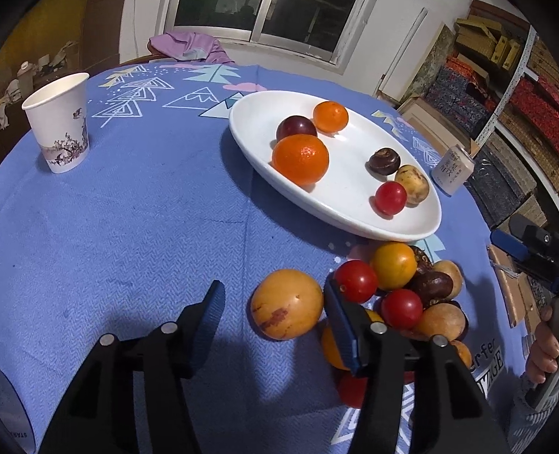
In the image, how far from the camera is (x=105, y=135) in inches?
6.86

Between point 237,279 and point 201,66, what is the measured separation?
464 mm

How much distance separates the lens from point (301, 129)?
0.607 feet

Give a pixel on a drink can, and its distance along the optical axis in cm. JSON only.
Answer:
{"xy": [452, 169], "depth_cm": 29.9}

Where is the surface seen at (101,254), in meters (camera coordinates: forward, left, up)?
(0.108, 0.115, -0.017)

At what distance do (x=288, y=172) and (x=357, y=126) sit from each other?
0.699 ft

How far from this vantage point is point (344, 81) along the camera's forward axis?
46.55 inches

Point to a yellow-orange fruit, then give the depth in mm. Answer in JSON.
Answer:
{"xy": [287, 304], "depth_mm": 102}

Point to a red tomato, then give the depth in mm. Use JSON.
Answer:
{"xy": [390, 197], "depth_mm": 181}

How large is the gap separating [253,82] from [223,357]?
1.384 ft

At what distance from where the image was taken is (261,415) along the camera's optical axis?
0.084 m

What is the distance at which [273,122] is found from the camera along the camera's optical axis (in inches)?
9.61

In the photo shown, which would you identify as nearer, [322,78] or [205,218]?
[205,218]

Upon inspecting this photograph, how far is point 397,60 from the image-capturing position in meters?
1.000

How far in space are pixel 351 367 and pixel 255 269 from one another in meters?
0.087

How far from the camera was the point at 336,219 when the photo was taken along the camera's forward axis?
138 millimetres

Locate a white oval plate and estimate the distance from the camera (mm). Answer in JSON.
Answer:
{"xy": [349, 218], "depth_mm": 135}

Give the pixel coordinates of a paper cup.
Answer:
(59, 123)

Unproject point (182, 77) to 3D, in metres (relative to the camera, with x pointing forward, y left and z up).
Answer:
(0.304, 0.172, 0.271)

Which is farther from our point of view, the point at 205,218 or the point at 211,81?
the point at 211,81

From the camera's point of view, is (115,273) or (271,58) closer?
(115,273)

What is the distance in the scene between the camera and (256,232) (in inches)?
6.11

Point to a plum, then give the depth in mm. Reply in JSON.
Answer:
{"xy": [296, 127], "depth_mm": 185}
